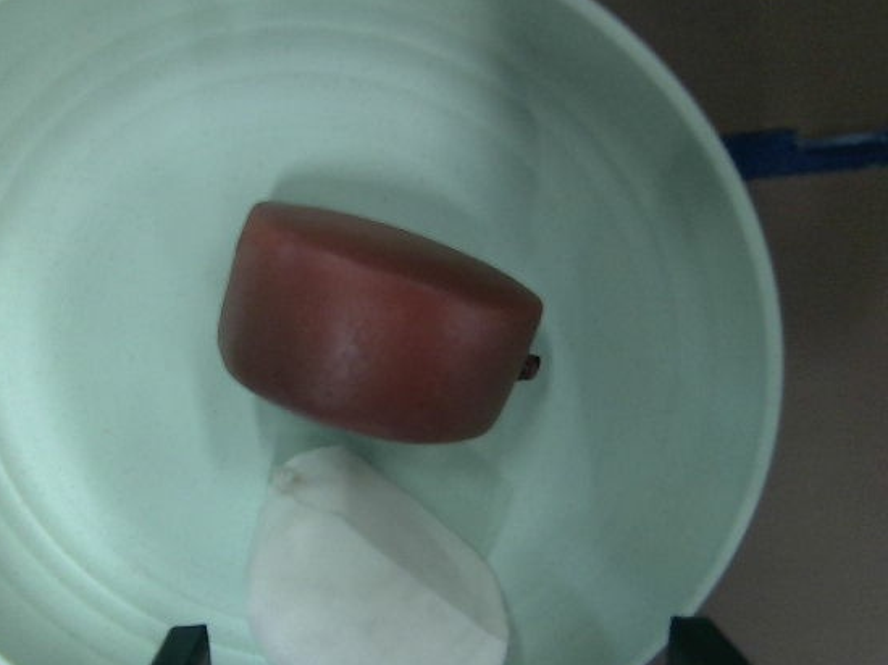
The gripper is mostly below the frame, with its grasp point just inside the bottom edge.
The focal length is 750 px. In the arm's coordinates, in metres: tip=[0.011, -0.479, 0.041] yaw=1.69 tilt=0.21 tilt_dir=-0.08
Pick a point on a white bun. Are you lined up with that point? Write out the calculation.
White bun: pixel (375, 615)
Where the gripper would land: (432, 616)
Offset right in the image ~ -0.013 m
Offset up in the image ~ 0.003 m
Image right, in the arm's axes = (cos(yaw), sin(yaw)) = (cos(1.69), sin(1.69)) = (-0.119, 0.993)
Image up, in the arm's axes = (-sin(yaw), cos(yaw)) = (-0.993, -0.119)
Move = offset right * image right + offset up * image up = -0.013 * (-0.119, 0.993) + 0.003 * (-0.993, -0.119) = (-0.001, -0.013) m
Goal = tip + move = (0.011, -0.479) + (-0.001, -0.013) = (0.010, -0.492) m
Length of the move = sqrt((-0.001)**2 + (-0.013)**2) = 0.013 m
Lined up (within 0.02 m)? 0.013 < 0.02, so yes
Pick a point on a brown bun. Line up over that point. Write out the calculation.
Brown bun: pixel (372, 323)
Where the gripper would land: (432, 616)
Offset right in the image ~ -0.011 m
Offset up in the image ~ 0.073 m
Image right, in the arm's axes = (cos(yaw), sin(yaw)) = (cos(1.69), sin(1.69)) = (-0.119, 0.993)
Image up, in the arm's axes = (-sin(yaw), cos(yaw)) = (-0.993, -0.119)
Move = offset right * image right + offset up * image up = -0.011 * (-0.119, 0.993) + 0.073 * (-0.993, -0.119) = (-0.071, -0.020) m
Goal = tip + move = (0.011, -0.479) + (-0.071, -0.020) = (-0.060, -0.499) m
Length of the move = sqrt((-0.071)**2 + (-0.020)**2) = 0.074 m
Already lined up (within 0.02 m)? 0.074 >= 0.02, so no
